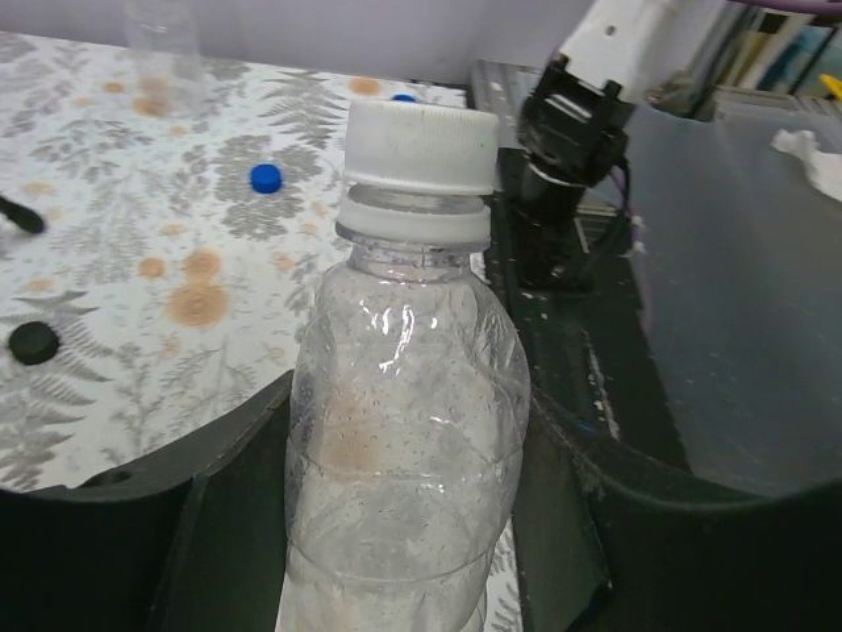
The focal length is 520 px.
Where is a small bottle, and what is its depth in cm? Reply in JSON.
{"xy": [162, 36], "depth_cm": 48.2}
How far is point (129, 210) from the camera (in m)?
0.452
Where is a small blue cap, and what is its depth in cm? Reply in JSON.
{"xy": [267, 181], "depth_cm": 48.3}
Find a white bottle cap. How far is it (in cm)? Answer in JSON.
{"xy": [413, 148], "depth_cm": 8.9}
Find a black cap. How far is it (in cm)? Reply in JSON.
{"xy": [33, 342], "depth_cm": 35.4}
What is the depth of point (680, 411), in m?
0.408
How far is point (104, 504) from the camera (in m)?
0.050
